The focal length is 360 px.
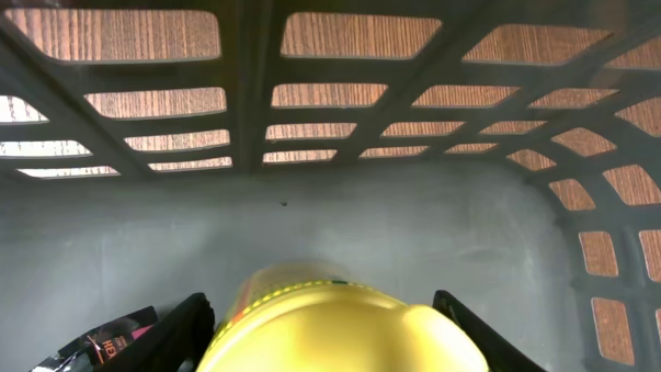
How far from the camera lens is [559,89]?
0.09 meters

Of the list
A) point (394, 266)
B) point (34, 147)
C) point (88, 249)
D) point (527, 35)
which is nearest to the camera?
point (527, 35)

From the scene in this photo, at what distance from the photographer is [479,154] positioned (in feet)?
0.48

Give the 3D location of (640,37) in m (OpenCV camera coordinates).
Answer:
(0.060, -0.028, 0.069)

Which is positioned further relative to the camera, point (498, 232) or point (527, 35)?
point (498, 232)

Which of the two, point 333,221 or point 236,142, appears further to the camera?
point 333,221

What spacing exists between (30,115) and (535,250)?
188 mm

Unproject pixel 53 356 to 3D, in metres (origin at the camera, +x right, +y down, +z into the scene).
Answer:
(-0.095, 0.058, 0.118)

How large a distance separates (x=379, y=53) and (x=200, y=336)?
0.07 metres

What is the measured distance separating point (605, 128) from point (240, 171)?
124 millimetres

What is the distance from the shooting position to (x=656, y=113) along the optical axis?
0.10 m

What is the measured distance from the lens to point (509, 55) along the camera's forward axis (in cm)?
7.1

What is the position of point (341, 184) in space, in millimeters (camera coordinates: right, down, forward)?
(5, 0, 152)

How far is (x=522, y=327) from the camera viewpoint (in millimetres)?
167

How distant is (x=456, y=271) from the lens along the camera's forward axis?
0.542 feet

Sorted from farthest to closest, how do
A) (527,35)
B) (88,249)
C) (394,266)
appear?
(394,266), (88,249), (527,35)

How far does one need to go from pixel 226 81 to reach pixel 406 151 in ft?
0.27

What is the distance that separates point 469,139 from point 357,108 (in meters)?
0.06

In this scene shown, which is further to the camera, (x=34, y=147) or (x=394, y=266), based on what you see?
(x=394, y=266)

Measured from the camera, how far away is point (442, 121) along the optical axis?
0.344 ft

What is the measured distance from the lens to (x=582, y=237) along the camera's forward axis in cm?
15.2

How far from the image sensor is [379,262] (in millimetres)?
157

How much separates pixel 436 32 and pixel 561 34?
25mm
